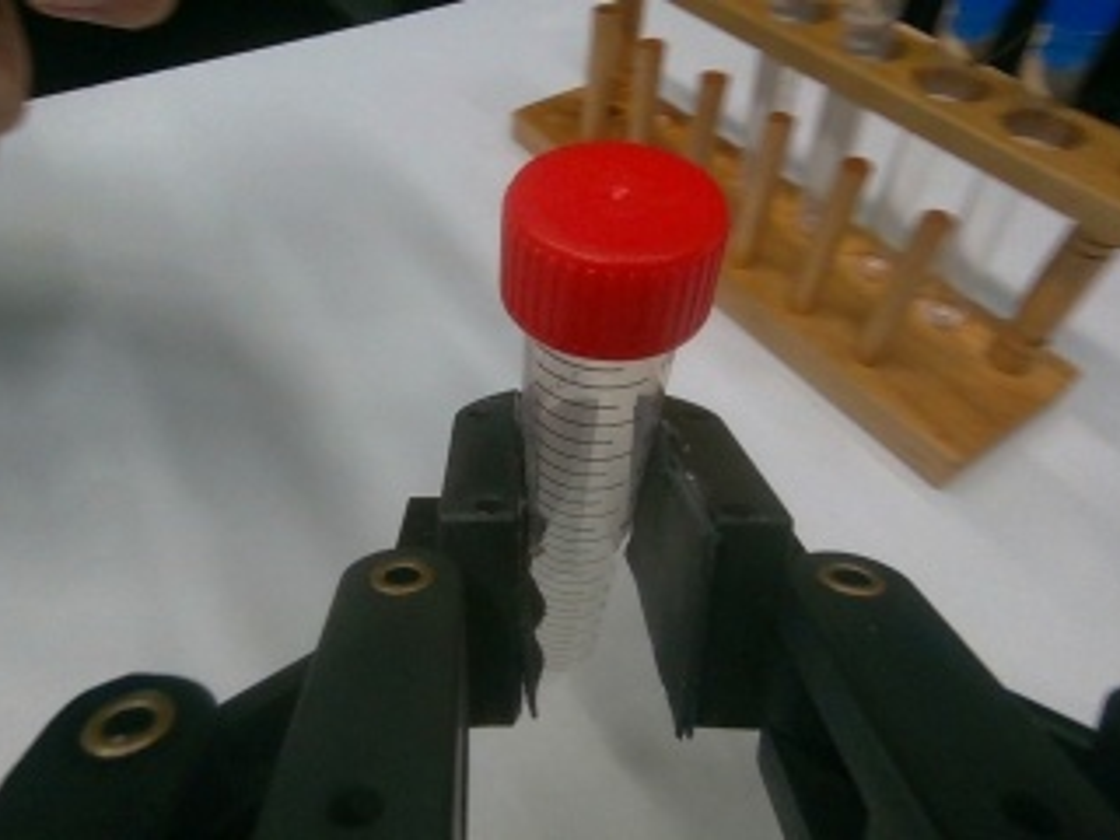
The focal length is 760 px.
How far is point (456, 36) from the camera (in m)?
0.43
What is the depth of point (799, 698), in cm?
7.1
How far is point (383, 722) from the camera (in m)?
0.05
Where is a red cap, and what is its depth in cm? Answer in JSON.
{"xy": [614, 208], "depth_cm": 5.7}
